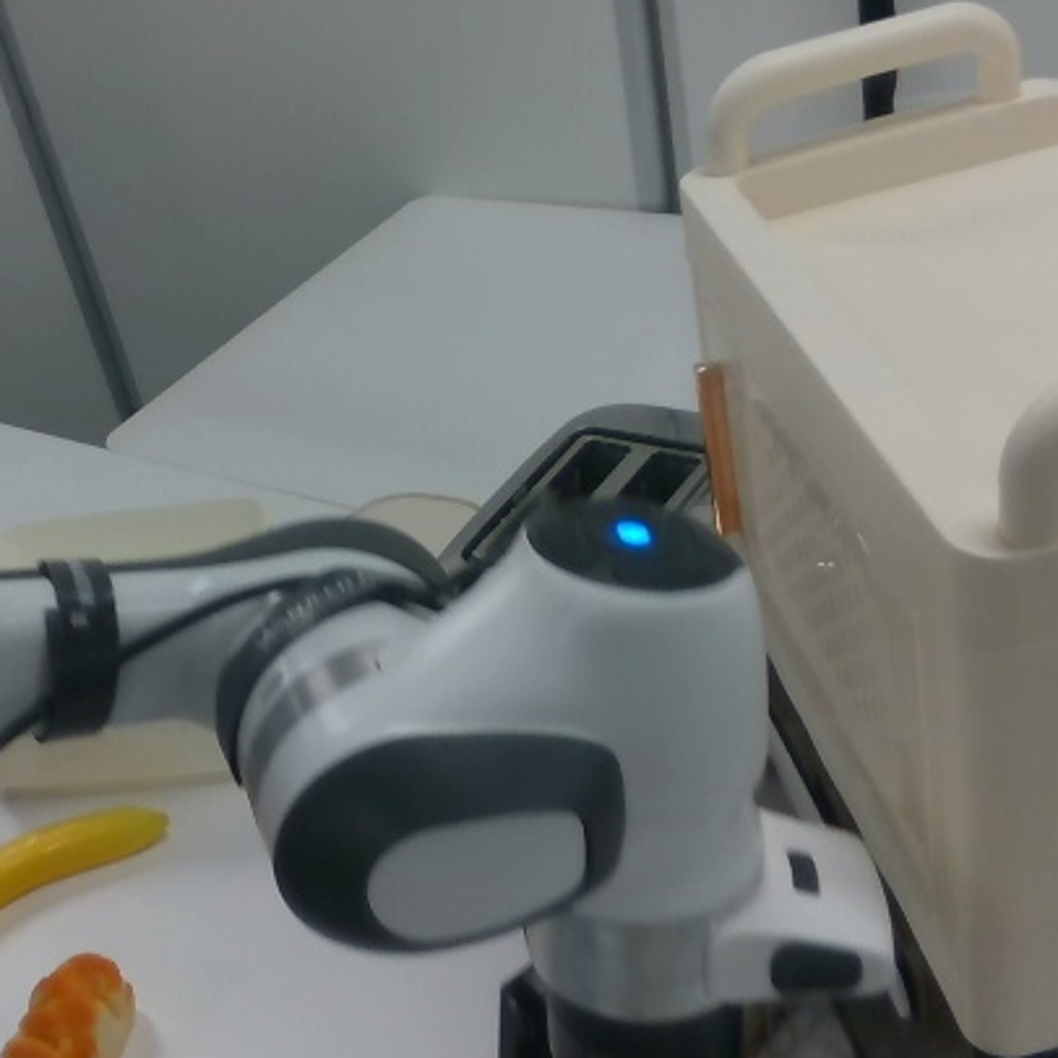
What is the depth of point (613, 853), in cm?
51.0
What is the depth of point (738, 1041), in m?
0.60
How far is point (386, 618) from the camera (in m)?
0.54
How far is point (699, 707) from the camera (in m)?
0.50
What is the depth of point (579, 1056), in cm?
59.1
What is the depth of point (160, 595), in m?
0.57
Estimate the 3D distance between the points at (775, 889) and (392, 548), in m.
0.18
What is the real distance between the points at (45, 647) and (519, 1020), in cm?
27.3
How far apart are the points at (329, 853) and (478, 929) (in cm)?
5.5
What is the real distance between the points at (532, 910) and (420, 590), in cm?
12.4
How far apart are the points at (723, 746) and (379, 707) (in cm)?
11.2
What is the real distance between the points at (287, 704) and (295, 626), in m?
0.04
